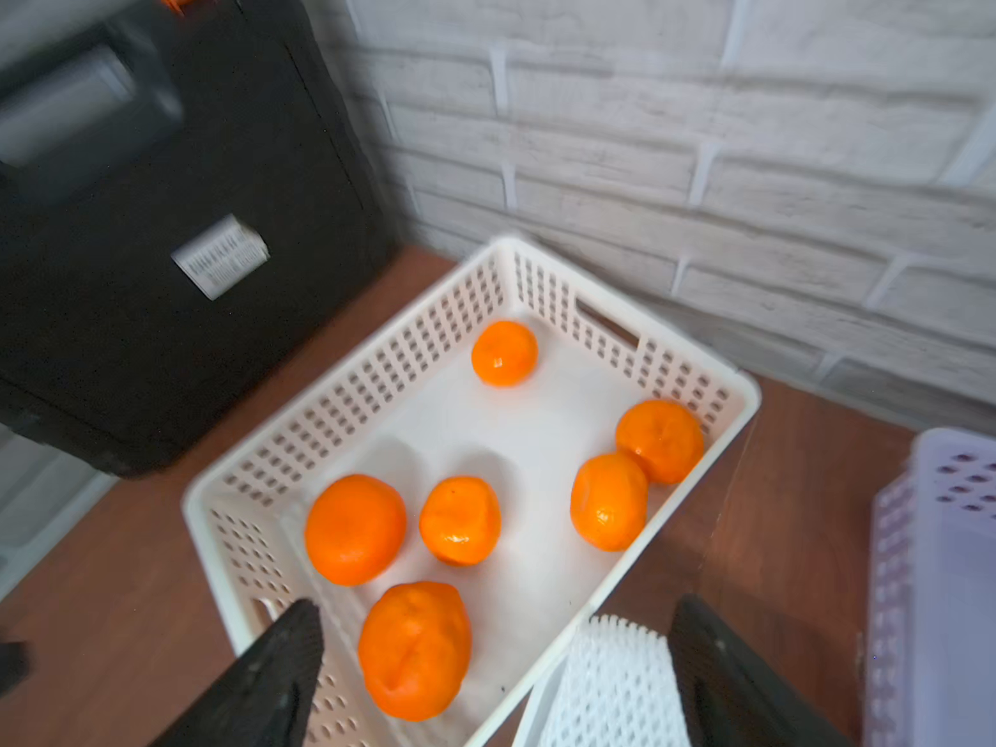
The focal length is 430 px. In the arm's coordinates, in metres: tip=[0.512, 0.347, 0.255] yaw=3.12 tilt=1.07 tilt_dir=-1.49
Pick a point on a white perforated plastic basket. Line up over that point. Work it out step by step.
White perforated plastic basket: pixel (727, 391)
Going straight down, the gripper lands at: (553, 660)
Error right in the picture: about 0.128 m
Error up in the picture: about 0.150 m
Picture right, in the arm's axes = (cos(yaw), sin(yaw)) = (cos(3.12), sin(3.12)) = (-1.000, 0.022)
Picture up, in the arm's axes = (-sin(yaw), cos(yaw)) = (-0.022, -1.000)
Move = error right * picture right + error up * picture up = 0.128 * (-1.000, 0.022) + 0.150 * (-0.022, -1.000) = (-0.131, -0.147) m
Target = tip + move = (0.512, 0.347) + (-0.131, -0.147) = (0.381, 0.200) m
Length of the move = sqrt((-0.131)^2 + (-0.147)^2) = 0.197 m
Already lined up (within 0.02 m)? 0.197 >= 0.02, so no
